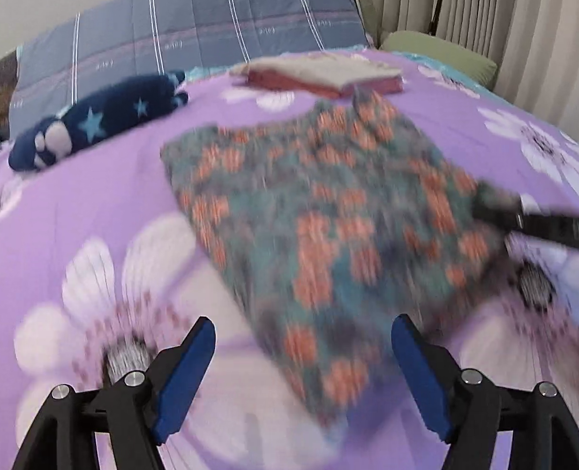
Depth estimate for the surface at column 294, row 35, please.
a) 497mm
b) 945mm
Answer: b
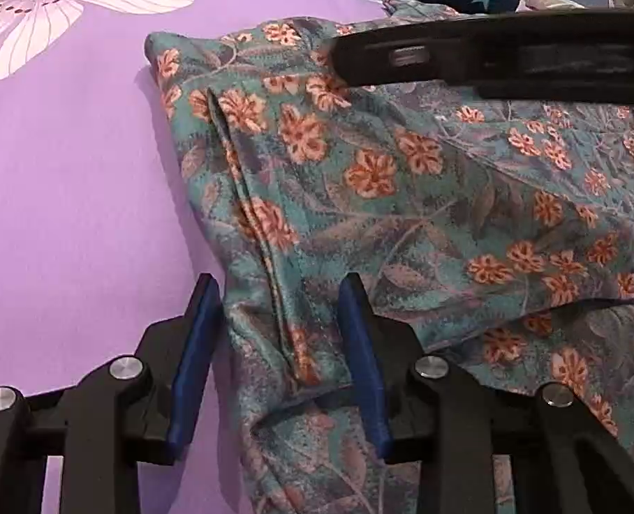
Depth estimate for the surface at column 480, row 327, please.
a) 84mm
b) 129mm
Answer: b
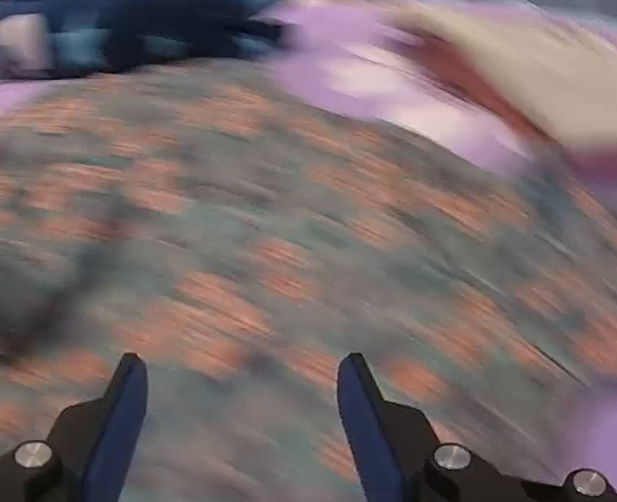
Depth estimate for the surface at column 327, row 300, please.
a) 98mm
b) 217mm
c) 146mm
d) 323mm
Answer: b
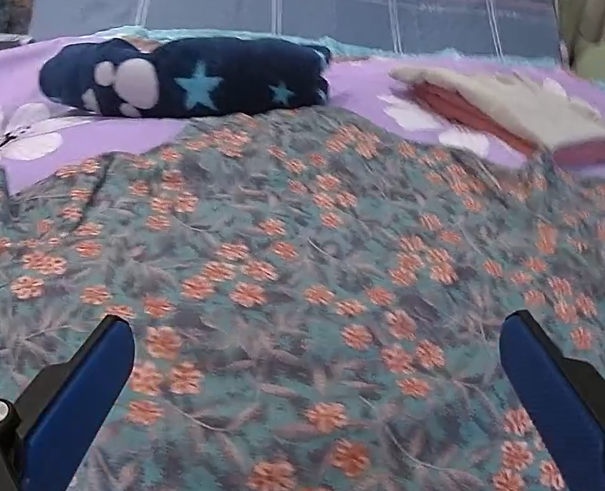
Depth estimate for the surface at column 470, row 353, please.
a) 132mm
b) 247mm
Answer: b
